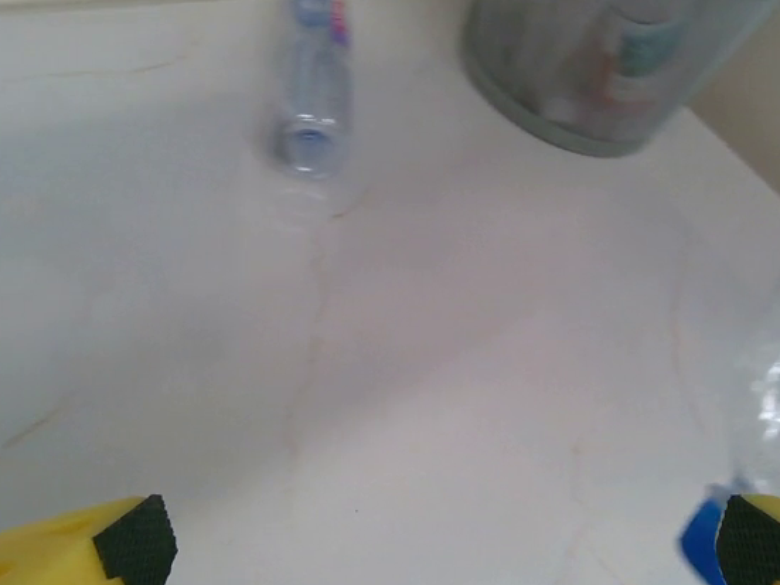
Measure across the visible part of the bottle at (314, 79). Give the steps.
True span ≈ 4.6 cm
Edge pixels: (281, 75), (351, 85)
Span in pixels = √((351 − 281)² + (85 − 75)²) = 71 px
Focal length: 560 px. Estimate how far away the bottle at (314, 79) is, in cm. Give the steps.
Depth = focal length × true span / span in pixels = 560 × 4.6 / 71 = 36.3 cm
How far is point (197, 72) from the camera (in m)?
0.394
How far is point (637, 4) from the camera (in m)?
0.378
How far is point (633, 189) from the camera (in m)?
0.490
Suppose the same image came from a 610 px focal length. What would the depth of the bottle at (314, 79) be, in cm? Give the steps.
Depth = focal length × true span / span in pixels = 610 × 4.6 / 71 = 39.5 cm
